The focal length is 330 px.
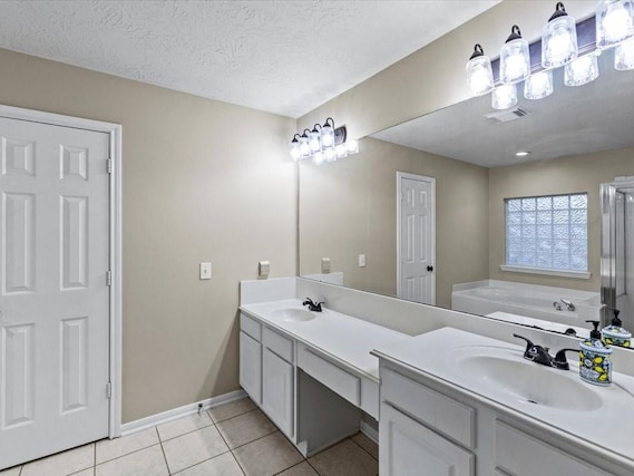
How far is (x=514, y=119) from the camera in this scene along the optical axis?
1.46m

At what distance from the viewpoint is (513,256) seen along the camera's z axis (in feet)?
4.96

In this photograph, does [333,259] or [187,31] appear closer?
[187,31]

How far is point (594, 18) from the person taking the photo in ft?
3.89

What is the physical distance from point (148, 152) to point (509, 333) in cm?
244

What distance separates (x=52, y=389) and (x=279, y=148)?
2.27m

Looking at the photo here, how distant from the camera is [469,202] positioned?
170 centimetres

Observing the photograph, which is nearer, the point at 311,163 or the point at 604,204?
the point at 604,204

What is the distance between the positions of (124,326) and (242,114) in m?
1.78

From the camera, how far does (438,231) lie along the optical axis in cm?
185

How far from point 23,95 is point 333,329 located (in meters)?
2.28

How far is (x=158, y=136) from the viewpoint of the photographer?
2369 mm

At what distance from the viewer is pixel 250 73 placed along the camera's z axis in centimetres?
217

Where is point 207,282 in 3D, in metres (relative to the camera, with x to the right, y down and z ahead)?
(-0.83, 0.34, 2.55)

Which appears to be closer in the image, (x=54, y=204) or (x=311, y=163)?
(x=54, y=204)

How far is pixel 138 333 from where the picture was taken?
7.56 ft

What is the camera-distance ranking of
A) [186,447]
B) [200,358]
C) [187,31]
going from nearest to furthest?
[187,31], [186,447], [200,358]

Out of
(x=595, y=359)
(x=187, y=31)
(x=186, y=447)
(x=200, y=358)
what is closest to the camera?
(x=595, y=359)

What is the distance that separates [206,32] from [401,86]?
113cm

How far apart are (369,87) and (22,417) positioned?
9.64 ft

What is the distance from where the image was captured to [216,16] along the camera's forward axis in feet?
5.37

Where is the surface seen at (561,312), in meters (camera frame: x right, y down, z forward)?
(1.02, 0.31, 1.34)

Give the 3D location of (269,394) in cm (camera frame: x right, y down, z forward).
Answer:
(-31, 102, 217)
